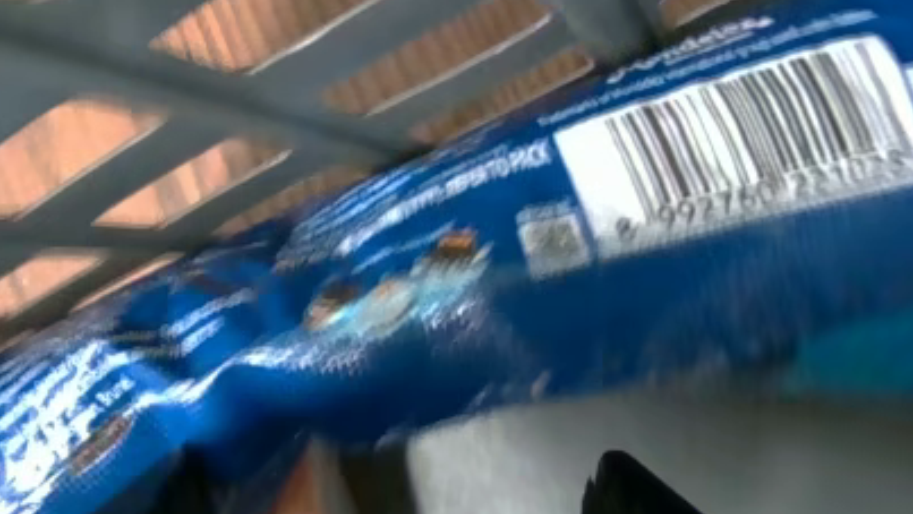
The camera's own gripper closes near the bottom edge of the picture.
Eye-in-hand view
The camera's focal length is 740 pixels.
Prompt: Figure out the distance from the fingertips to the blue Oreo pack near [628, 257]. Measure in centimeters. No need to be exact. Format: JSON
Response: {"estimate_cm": 4}

